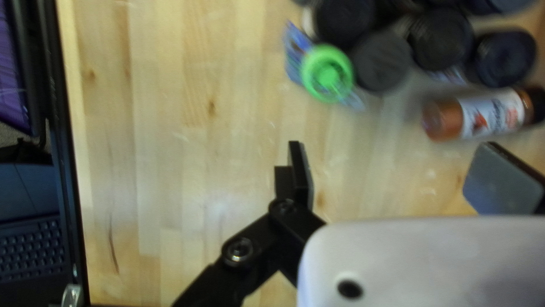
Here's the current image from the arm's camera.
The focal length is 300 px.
The lt-green cap measures 0.037 m across.
The distance from the camera to the lt-green cap is 0.183 m.
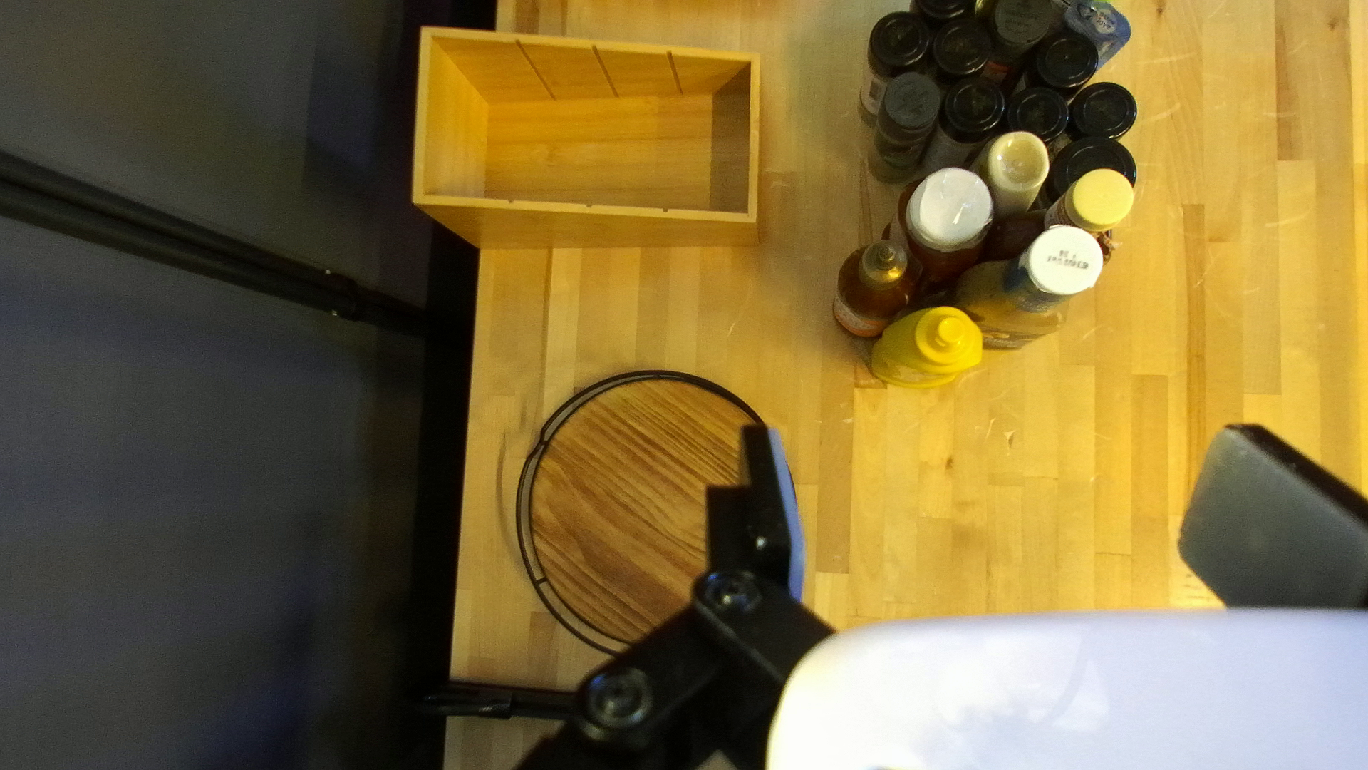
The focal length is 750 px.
The distance from the camera to the wooden box is 0.701 m.
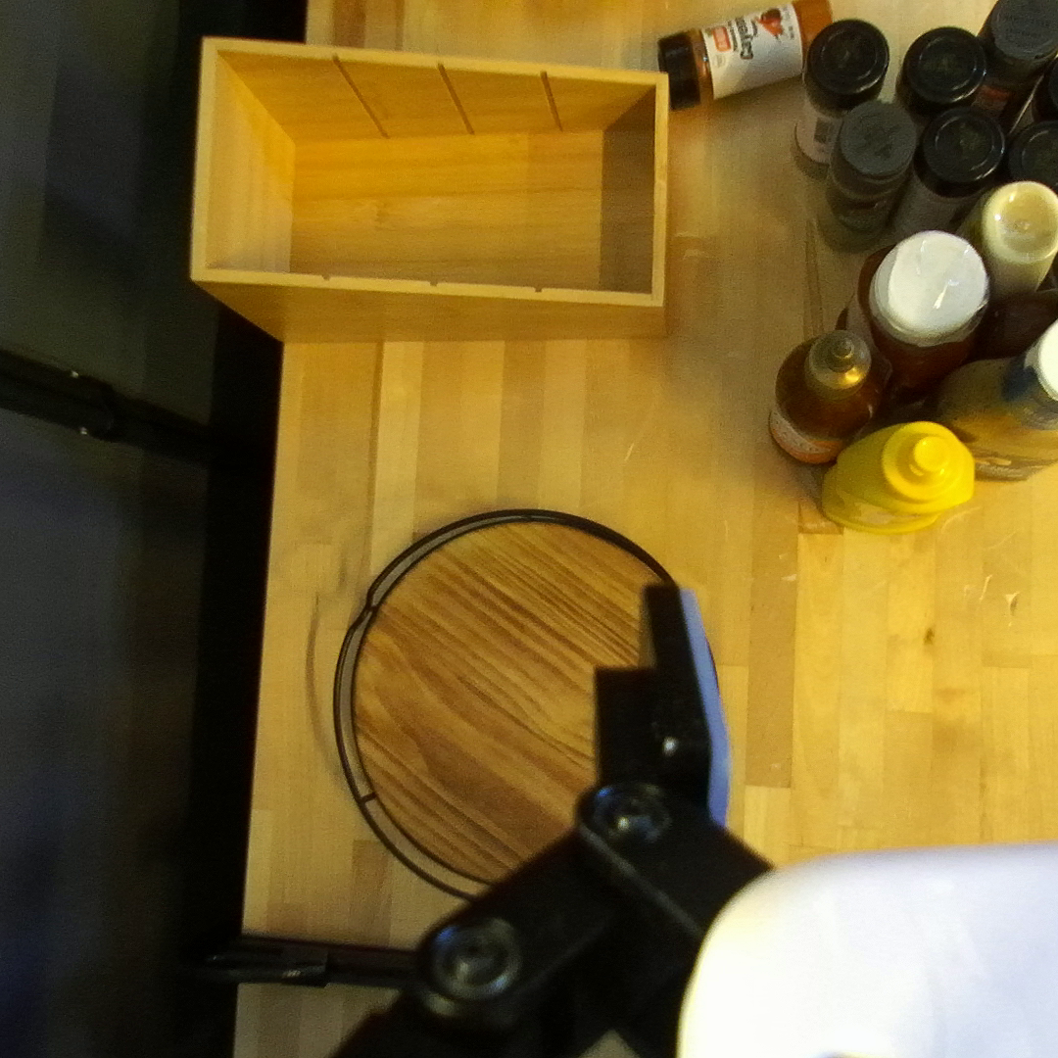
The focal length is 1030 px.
The distance from the camera to the round wooden tray is 0.655 m.
